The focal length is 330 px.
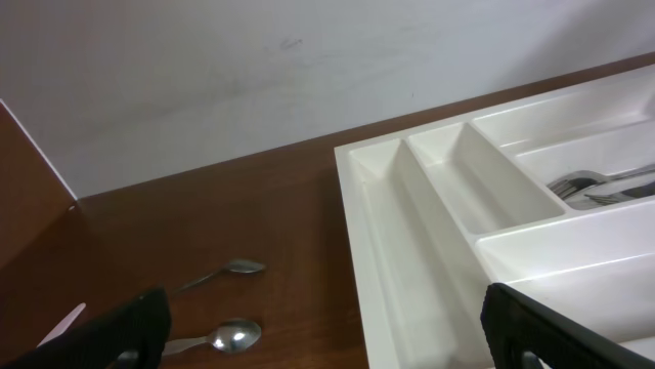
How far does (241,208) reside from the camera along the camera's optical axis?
0.470m

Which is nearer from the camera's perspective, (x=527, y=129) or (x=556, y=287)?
(x=556, y=287)

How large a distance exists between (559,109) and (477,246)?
28.2 cm

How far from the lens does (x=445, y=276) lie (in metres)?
0.300

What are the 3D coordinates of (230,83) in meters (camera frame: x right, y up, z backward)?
(-0.164, 0.170, -0.554)

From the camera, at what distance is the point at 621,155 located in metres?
0.346

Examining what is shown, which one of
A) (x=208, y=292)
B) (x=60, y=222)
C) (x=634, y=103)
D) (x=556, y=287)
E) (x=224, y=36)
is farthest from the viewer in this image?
(x=60, y=222)

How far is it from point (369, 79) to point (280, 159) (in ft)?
0.669

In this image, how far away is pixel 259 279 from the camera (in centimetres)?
34.4

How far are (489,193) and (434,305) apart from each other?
6.25 inches

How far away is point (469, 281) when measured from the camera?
0.265m

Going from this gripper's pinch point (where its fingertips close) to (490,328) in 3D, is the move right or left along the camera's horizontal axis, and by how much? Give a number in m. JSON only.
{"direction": "right", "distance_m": 0.046}

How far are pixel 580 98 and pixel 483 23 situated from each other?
0.670 ft

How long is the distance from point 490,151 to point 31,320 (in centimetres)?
55.9

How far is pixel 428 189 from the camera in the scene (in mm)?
342

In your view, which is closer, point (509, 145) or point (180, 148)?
point (509, 145)

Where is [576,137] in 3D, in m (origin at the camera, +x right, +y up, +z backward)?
(0.280, 0.053, -0.371)

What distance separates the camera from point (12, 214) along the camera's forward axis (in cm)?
53.3

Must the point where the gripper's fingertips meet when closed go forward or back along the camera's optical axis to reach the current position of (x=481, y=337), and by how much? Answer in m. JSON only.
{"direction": "forward", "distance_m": 0.149}

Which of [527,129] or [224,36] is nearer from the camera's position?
[527,129]

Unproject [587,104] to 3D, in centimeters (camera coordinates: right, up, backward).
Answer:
(32.9, 10.3, -41.8)

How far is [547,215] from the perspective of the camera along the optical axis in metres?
0.280

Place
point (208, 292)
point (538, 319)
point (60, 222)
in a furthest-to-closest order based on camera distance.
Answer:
point (60, 222) > point (208, 292) > point (538, 319)

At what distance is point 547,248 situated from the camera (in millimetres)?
259

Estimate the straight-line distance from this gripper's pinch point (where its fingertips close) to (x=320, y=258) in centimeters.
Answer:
25.6

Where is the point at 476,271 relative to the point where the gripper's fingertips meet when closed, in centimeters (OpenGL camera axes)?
(11.3, -3.1, -15.6)

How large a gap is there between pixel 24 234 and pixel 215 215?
354 mm
